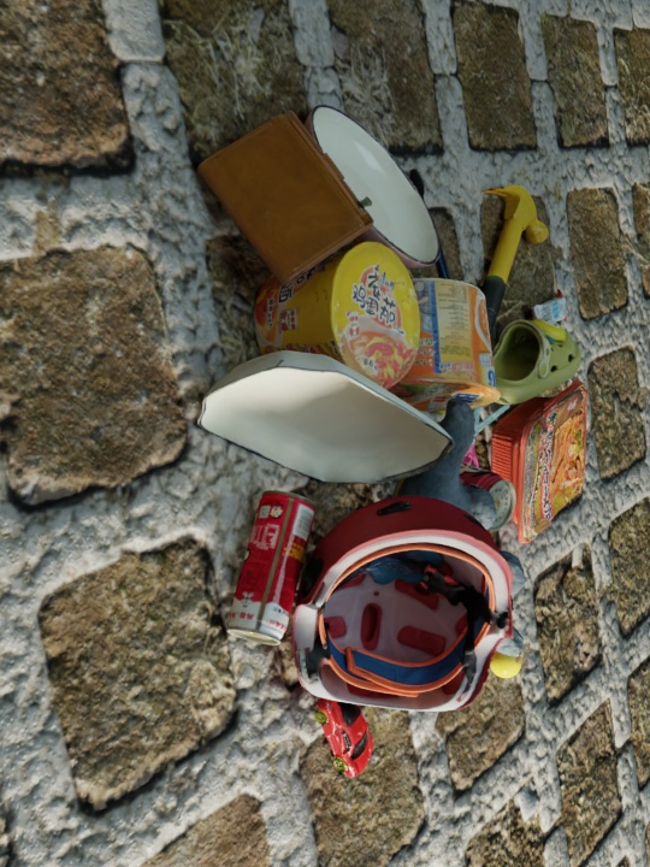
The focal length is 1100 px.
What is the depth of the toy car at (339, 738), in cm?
111.6
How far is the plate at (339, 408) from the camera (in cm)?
100.9
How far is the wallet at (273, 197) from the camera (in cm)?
98.7
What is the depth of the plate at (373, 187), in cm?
110.8
